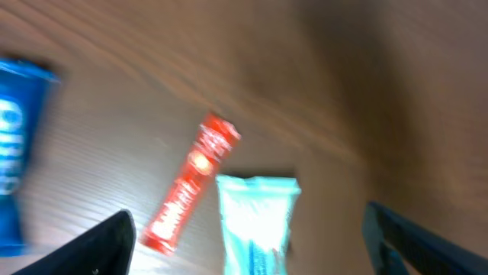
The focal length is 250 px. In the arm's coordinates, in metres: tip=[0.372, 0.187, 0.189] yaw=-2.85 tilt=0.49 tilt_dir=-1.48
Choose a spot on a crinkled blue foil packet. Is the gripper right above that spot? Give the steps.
Crinkled blue foil packet: at (258, 198)
Spot straight below the gripper: (225, 174)
Offset right in the picture ≈ 0.039 m
Offset up in the picture ≈ -0.027 m
Picture right, in the arm's axes = (cos(yaw), sin(yaw)) = (cos(-2.85), sin(-2.85)) = (-0.958, -0.287)
Picture up, in the arm's axes = (-sin(yaw), cos(yaw)) = (0.287, -0.958)
Move = offset right * picture right + offset up * picture up = 0.039 * (-0.958, -0.287) + (-0.027) * (0.287, -0.958) = (-0.045, 0.015) m
New position = tip + move = (0.372, 0.187) + (-0.045, 0.015) = (0.327, 0.202) m
Distance to move = sqrt((-0.045)^2 + 0.015^2) = 0.047 m
Lined up (within 0.02 m)? 0.047 >= 0.02, so no
